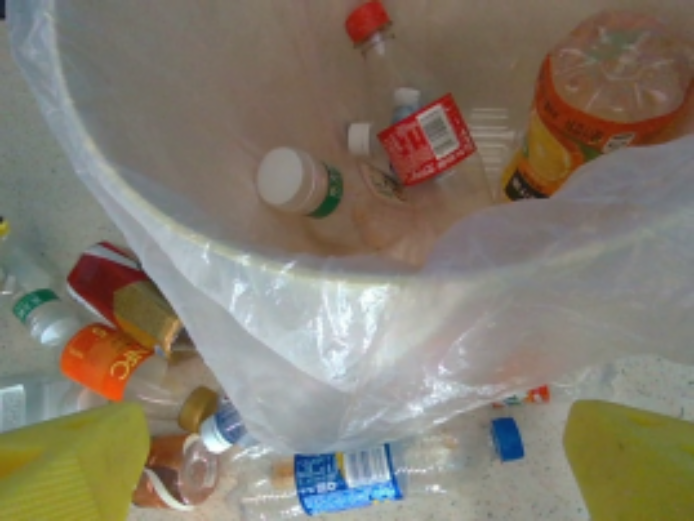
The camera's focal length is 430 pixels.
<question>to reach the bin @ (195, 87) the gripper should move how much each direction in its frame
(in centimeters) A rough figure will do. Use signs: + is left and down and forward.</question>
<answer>(+8, -6, +17)</answer>
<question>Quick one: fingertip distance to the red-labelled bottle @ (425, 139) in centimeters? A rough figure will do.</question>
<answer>24</answer>
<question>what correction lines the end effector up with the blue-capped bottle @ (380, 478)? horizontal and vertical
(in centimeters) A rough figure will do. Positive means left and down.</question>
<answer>(-2, +20)</answer>
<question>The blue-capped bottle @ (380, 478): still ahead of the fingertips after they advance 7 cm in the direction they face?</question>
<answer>Yes.</answer>
